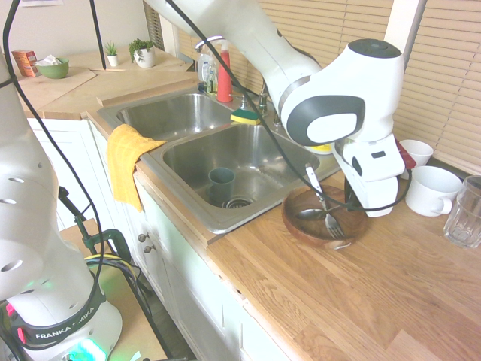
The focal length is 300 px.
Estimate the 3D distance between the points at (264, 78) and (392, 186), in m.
0.27
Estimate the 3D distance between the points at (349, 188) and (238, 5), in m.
0.40
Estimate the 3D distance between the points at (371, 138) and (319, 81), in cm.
12.4
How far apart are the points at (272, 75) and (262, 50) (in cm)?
4.6
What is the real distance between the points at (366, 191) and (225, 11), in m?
0.32
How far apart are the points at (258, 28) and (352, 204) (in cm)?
37.0
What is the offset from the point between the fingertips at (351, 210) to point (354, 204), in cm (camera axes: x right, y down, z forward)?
-0.8, -1.6, -3.9
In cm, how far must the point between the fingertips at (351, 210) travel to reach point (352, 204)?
4.7
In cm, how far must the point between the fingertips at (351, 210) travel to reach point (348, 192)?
6.1
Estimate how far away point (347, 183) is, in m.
0.59
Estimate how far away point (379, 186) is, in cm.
45.3
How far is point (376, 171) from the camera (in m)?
0.44
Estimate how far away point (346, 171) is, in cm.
55.7
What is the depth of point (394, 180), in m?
0.45
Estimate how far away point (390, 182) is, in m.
0.45
